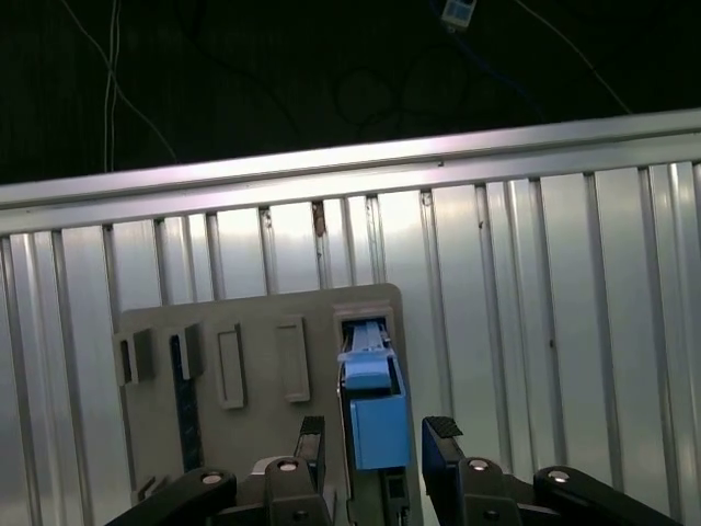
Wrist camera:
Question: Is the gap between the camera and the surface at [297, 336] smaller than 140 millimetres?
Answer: no

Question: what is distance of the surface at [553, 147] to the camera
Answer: ~318 millimetres

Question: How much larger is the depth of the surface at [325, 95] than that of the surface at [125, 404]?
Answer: ~811 millimetres

